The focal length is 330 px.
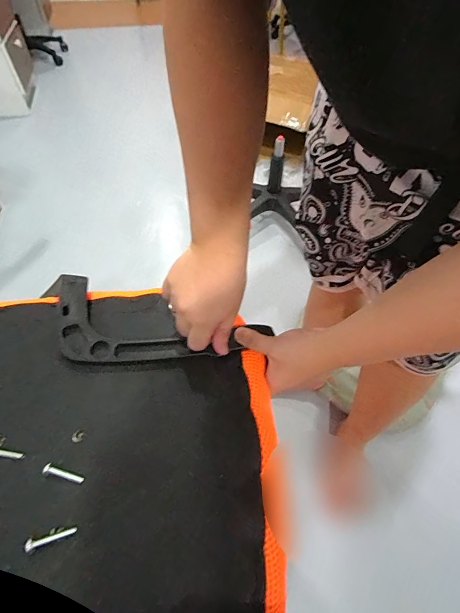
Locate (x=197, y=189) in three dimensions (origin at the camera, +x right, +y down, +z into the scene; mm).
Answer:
(-29, -105, 292)

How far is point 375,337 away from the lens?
0.970 feet

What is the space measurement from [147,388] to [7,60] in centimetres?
200.0

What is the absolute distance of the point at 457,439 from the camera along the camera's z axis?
1065 mm

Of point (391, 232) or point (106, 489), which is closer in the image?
point (106, 489)

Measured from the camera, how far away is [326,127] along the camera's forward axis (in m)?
0.391

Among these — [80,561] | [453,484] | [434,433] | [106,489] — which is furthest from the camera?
[434,433]

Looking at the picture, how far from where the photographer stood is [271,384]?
1.164 feet

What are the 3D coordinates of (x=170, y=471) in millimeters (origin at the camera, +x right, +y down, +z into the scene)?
(-58, 159, 316)

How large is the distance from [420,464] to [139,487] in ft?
3.548

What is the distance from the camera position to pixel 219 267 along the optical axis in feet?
1.017

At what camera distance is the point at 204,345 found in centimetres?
33.7

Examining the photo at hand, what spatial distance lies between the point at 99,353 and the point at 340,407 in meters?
0.649

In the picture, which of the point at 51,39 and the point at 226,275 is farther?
the point at 51,39

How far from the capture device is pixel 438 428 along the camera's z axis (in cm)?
110.7

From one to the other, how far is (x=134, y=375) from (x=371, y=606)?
41.32 inches

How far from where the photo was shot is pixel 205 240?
12.07 inches

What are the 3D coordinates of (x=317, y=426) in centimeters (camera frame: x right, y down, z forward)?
(21.6, 29.7, 81.2)

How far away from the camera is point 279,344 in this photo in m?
0.339

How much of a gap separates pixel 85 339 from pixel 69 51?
104.67 inches

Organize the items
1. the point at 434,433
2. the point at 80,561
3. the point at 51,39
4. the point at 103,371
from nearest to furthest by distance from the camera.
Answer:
1. the point at 80,561
2. the point at 103,371
3. the point at 434,433
4. the point at 51,39

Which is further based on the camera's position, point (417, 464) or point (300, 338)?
point (417, 464)

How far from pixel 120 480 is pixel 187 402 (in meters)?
0.095
